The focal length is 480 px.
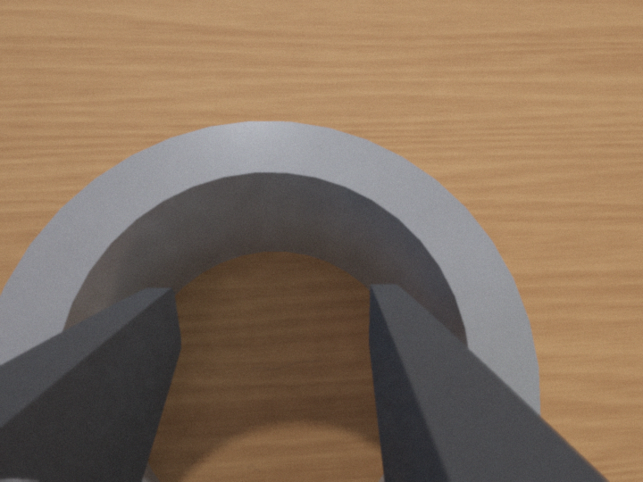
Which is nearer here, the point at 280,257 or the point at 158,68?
the point at 280,257

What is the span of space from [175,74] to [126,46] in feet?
0.072

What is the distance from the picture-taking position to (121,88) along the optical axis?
0.166 meters

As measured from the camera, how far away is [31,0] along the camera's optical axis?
0.178 m

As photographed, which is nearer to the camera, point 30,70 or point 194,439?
point 194,439

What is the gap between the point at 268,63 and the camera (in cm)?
17.5

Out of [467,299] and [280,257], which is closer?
[467,299]

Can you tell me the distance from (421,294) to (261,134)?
0.052 m

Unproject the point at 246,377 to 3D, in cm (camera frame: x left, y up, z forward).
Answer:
(2.1, -3.8, 13.3)

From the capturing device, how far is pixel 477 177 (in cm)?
16.3

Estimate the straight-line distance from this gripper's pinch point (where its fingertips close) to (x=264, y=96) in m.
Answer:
0.100

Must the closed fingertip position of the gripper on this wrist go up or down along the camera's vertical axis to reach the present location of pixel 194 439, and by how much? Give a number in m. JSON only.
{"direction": "down", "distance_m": 0.038}

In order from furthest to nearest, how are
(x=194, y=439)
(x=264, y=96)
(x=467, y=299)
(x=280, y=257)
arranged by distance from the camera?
1. (x=264, y=96)
2. (x=280, y=257)
3. (x=194, y=439)
4. (x=467, y=299)

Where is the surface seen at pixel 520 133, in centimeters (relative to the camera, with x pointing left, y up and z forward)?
(-7.1, 3.8, 17.1)

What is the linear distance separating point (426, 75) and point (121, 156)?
0.111m

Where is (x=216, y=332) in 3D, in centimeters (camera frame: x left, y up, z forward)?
(3.0, -2.6, 13.7)

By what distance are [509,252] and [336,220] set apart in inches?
2.61

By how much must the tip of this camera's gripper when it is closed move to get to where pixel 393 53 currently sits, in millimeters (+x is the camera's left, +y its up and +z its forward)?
(-37, 85, 87)

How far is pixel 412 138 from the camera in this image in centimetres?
16.7

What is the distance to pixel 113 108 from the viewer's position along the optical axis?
0.163 m

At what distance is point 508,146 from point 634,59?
72 millimetres

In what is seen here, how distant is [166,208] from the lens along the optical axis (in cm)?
10.2

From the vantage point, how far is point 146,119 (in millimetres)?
162

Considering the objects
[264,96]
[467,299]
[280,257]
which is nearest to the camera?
[467,299]

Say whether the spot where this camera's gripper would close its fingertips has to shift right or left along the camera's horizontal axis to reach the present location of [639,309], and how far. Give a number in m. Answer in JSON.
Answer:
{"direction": "right", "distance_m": 0.108}

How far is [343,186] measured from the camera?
10.3 cm

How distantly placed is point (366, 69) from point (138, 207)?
0.365 ft
